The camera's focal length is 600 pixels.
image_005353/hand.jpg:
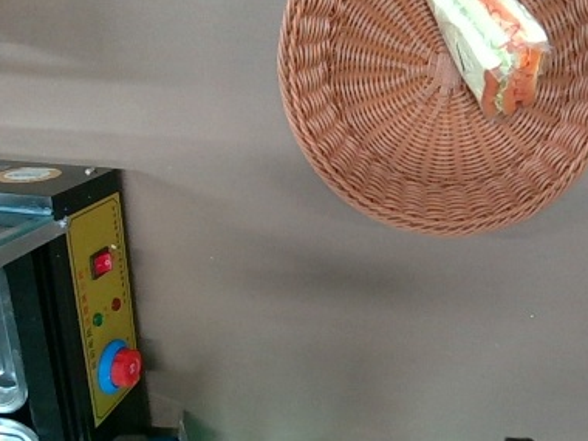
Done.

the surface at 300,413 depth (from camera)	714 mm
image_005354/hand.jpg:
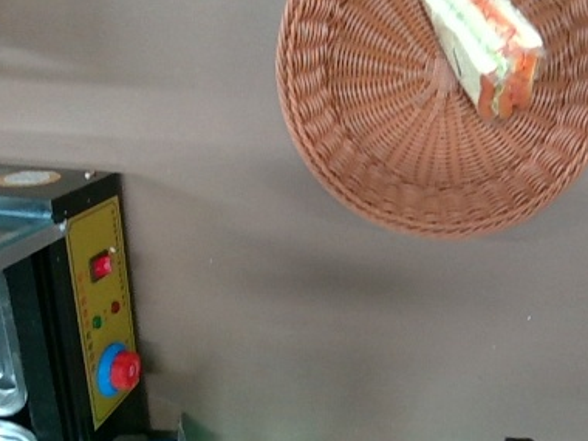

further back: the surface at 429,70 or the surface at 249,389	the surface at 249,389
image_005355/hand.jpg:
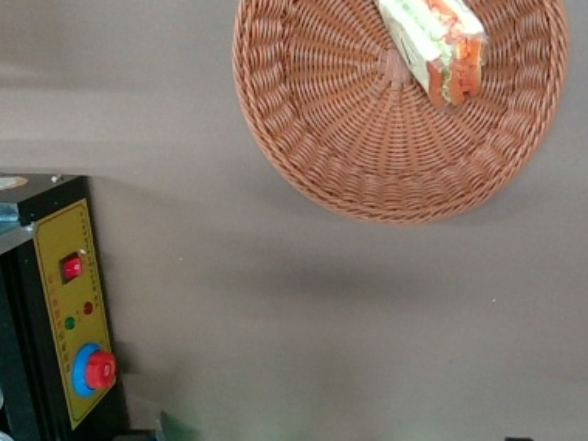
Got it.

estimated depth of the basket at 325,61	585 mm
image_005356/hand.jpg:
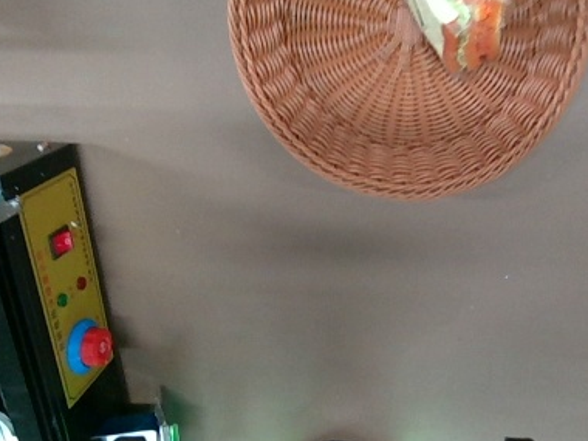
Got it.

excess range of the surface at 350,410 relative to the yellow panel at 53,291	96 mm
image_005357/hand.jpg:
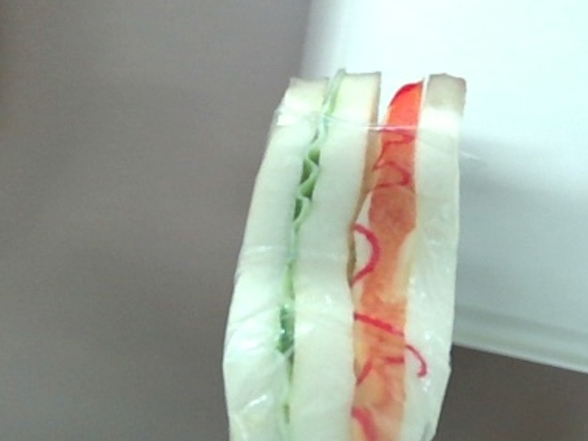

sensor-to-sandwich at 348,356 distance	121 mm
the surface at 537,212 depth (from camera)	304 mm
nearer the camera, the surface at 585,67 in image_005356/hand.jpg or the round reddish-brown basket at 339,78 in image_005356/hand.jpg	the surface at 585,67 in image_005356/hand.jpg
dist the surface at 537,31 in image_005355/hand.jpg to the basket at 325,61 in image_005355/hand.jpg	197 mm
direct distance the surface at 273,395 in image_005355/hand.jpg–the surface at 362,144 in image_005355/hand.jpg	330 mm
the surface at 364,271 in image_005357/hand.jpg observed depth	131 mm
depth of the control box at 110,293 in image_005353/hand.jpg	654 mm
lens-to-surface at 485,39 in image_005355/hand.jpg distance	451 mm
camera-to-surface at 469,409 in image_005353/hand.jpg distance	654 mm
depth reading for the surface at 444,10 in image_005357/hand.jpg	288 mm
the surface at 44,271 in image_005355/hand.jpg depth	611 mm
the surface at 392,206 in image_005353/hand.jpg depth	556 mm
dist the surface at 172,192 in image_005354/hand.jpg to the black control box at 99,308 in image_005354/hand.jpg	141 mm
